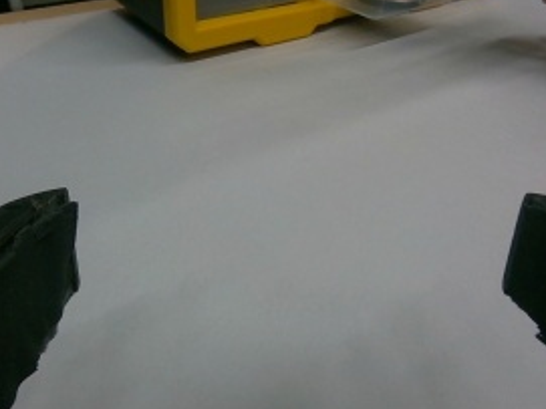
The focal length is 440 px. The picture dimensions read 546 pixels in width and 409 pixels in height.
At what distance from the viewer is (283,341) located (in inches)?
6.11

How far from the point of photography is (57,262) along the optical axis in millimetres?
80

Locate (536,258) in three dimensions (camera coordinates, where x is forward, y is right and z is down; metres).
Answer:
(0.084, 0.049, 0.010)

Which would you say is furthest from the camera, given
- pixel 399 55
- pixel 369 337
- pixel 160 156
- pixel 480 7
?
pixel 480 7

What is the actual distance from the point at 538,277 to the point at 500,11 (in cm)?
47.5

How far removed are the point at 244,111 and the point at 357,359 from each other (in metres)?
0.170

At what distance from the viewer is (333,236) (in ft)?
0.641

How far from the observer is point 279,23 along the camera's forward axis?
345 millimetres

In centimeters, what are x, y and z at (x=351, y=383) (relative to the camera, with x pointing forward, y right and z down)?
(14.6, 2.5, 5.9)

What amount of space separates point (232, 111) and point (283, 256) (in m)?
0.122

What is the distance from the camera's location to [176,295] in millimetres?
165

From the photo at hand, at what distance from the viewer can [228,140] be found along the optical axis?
0.809 ft

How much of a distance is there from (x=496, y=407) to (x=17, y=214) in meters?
0.149

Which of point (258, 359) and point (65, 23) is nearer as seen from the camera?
point (258, 359)

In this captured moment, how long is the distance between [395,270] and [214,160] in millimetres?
107

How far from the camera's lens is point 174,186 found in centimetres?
21.3

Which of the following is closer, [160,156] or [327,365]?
[327,365]

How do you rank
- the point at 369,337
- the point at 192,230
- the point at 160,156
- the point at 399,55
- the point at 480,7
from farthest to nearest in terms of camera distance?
the point at 480,7 → the point at 399,55 → the point at 160,156 → the point at 192,230 → the point at 369,337

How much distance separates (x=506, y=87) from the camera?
1.064ft

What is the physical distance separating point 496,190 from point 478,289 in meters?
0.072

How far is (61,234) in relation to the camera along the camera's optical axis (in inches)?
3.19

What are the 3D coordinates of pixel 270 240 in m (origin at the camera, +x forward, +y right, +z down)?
(0.191, -0.001, 0.016)

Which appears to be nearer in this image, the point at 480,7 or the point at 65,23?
the point at 65,23
